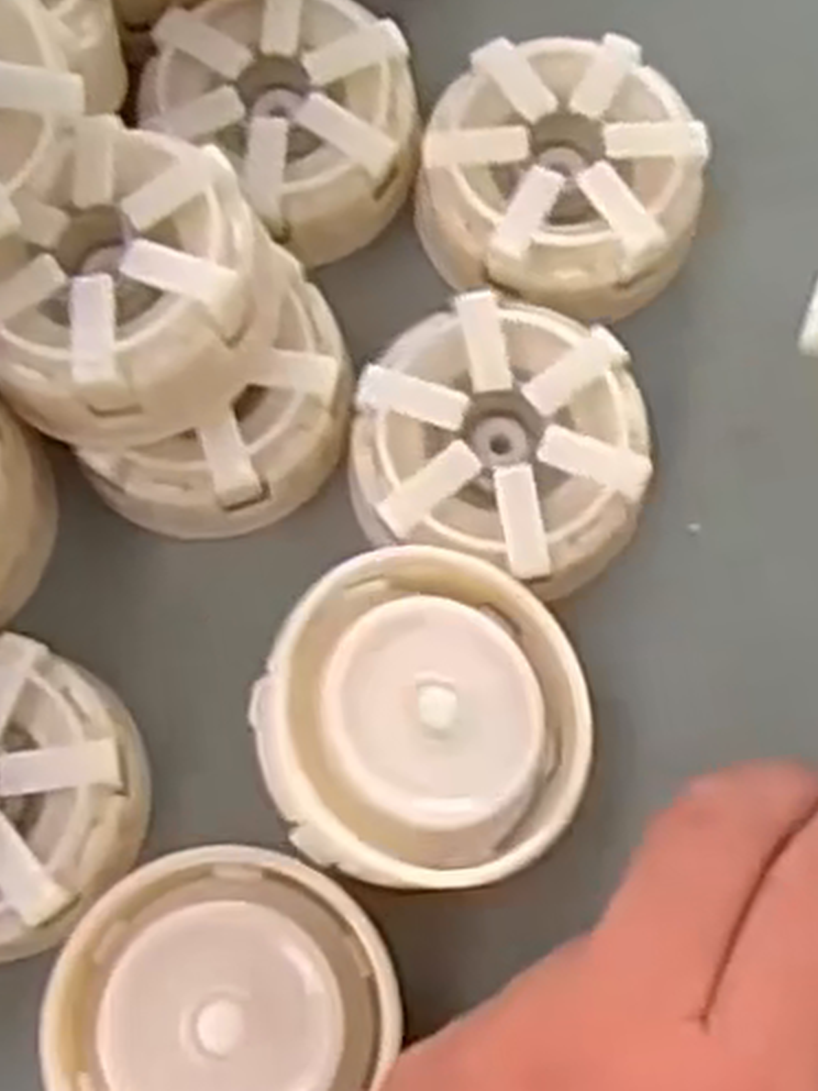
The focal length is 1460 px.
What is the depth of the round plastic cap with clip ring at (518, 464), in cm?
31.0
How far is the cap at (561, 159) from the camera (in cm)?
32.9
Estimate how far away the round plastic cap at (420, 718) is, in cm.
28.4
